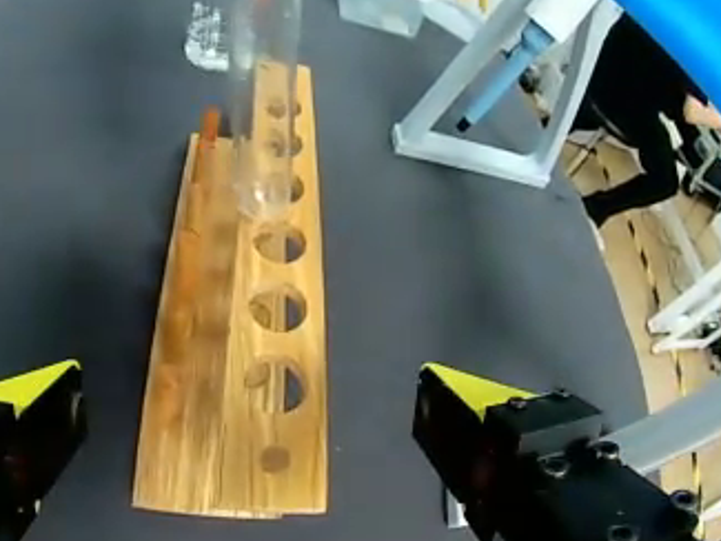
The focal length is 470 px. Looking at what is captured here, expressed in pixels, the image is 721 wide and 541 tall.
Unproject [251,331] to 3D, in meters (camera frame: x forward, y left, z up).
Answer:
(0.161, 0.038, -0.022)

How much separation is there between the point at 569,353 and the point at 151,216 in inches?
12.18

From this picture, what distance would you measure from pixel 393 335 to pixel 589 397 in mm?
164

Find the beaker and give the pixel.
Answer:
(214,16)

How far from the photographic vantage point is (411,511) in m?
0.23

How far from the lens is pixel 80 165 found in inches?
10.55

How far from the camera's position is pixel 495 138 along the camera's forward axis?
1.497 ft

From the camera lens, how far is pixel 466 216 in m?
0.37

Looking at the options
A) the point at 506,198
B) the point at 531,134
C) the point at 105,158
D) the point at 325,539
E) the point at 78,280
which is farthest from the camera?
the point at 531,134

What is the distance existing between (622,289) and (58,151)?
1939mm

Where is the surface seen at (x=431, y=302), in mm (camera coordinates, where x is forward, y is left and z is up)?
(307, -47, -22)

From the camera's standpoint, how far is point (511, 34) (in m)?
0.30

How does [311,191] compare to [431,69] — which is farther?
[431,69]

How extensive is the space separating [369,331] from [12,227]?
0.746 ft

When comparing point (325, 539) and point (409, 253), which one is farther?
point (409, 253)

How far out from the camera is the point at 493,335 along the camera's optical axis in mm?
311

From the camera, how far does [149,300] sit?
239 millimetres

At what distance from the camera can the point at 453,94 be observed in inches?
13.63
